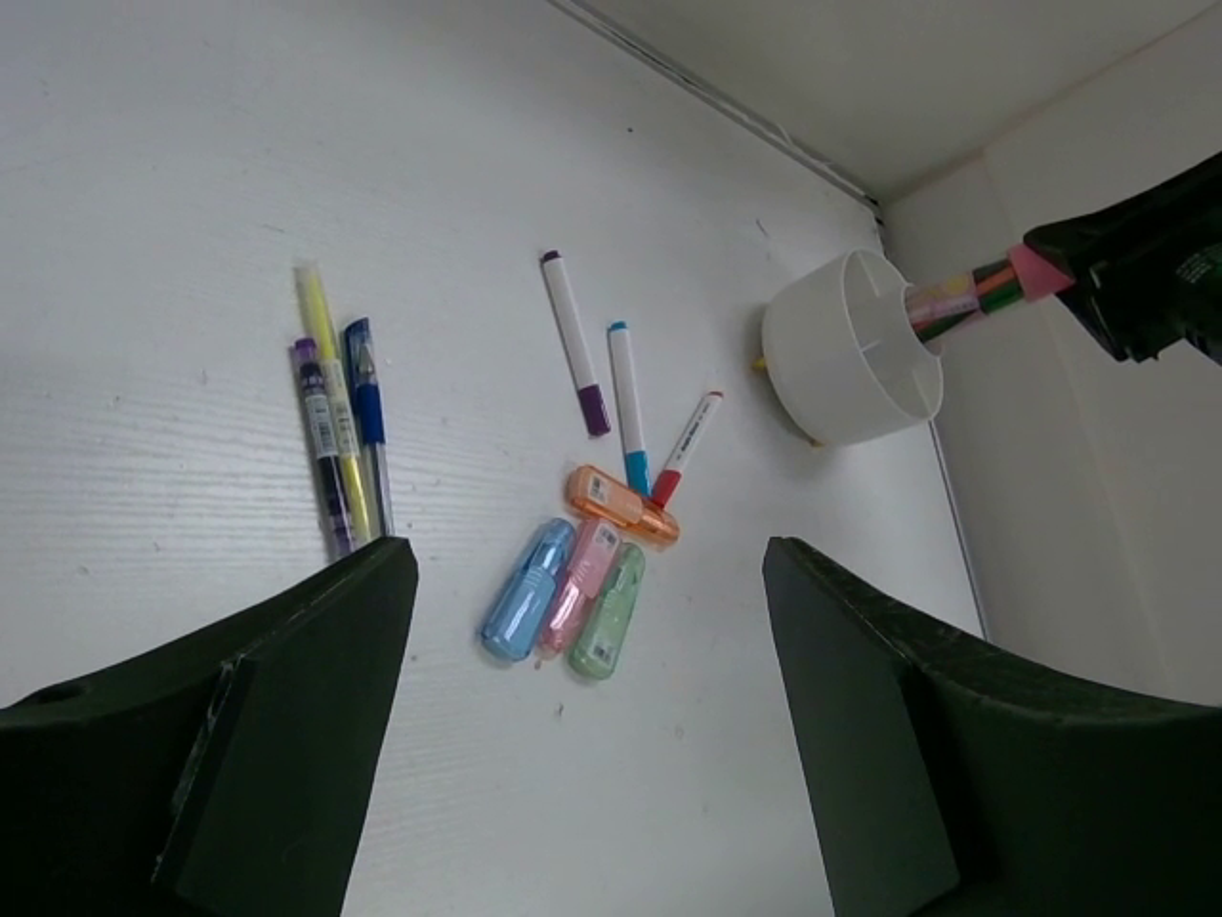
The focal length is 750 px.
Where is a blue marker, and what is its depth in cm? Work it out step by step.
Location: (617, 335)
Edge pixels: (617, 321), (640, 494)
Size in the image = sqrt((640 - 617)**2 + (494 - 321)**2) = 175 px
Physical size ~ 11.8 cm
Depth = focal length * physical size / size in the image = 750 * 11.8 / 175 = 50.6 cm
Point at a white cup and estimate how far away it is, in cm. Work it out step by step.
Location: (854, 377)
Edge pixels: (813, 271), (882, 433)
Size in the image = sqrt((882 - 813)**2 + (433 - 271)**2) = 176 px
Physical size ~ 13.5 cm
Depth = focal length * physical size / size in the image = 750 * 13.5 / 176 = 57.5 cm
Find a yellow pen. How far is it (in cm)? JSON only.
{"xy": [316, 314], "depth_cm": 35.3}
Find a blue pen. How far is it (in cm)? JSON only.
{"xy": [516, 621], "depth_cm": 37.2}
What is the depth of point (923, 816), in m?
0.075
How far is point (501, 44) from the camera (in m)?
0.510
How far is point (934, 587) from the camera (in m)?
0.719
